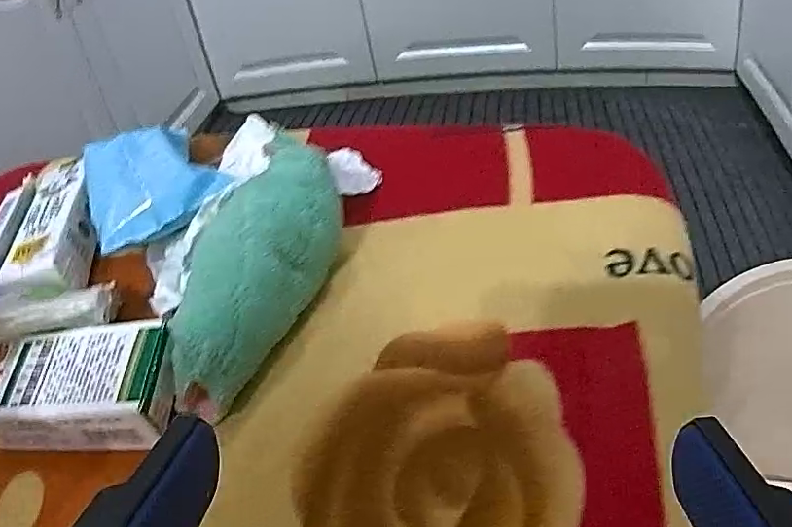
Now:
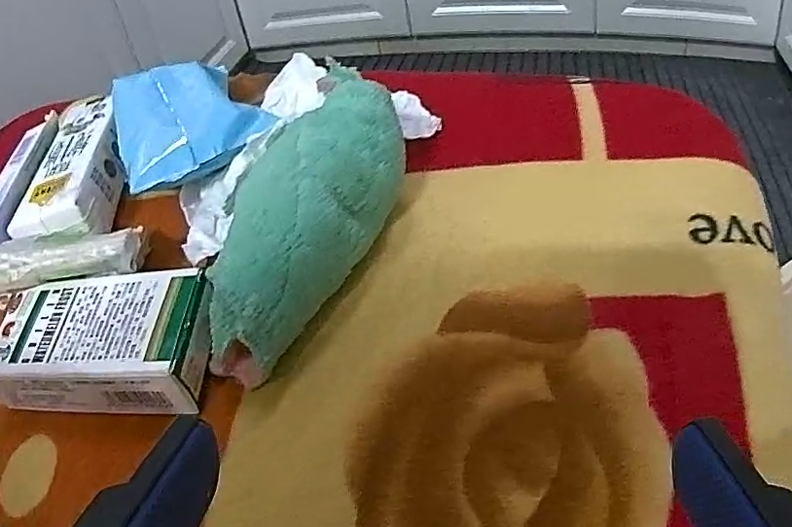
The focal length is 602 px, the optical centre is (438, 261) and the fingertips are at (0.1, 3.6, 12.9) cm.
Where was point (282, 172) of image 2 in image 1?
[231, 232]
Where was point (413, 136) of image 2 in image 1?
[353, 192]
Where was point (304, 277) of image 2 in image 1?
[252, 325]
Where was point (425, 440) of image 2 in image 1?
[361, 465]
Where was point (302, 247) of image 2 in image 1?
[250, 299]
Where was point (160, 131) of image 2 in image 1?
[127, 195]
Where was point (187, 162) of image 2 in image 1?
[152, 223]
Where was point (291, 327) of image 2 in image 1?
[244, 369]
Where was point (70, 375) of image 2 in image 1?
[53, 416]
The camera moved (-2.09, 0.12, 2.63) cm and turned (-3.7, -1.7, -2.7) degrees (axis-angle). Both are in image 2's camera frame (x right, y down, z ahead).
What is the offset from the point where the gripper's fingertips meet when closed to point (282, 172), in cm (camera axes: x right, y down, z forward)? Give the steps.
Match in image 1: (231, 232)
Lens distortion: too large to triangulate
Depth by eye ~ 21.4 cm
Right of the camera ~ -5.7 cm
Down from the camera ~ -3.2 cm
Offset = (right, down, depth) - fingertips = (-5.7, -3.2, 21.4) - (0.1, 3.6, 12.9) = (-5.8, -6.8, 8.5) cm
Would the fingertips close on that exact spot? no
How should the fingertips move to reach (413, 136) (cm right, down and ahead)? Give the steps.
Match in image 1: (353, 192)
Lens distortion: small
With the camera's turn undone = (353, 192) rotated by (3.7, 1.7, 2.7) degrees = (375, 149)
Shift in x = 375 - 413 = -38 px
Pixels from centre = 375 - 438 = -63 px
Depth = (focal length * move right - pixels from centre * move ahead) / shift = (602 * (-2.09) - (-63) * 2.63) / (-38) = (-1258.18 - (-165.69)) / (-38) = -1092.49 / (-38) = 28.7 cm
Right of the camera = (x - centre x) * depth / focal length = (413 - 438) * 28.7 / 602 = -1.2 cm
Down from the camera = (y - centre y) * depth / focal length = (136 - 261) * 28.7 / 602 = -6.0 cm
Offset = (right, down, depth) - fingertips = (-1.2, -6.0, 28.7) - (0.1, 3.6, 12.9) = (-1.3, -9.6, 15.8) cm
Would the fingertips close on that exact spot? no
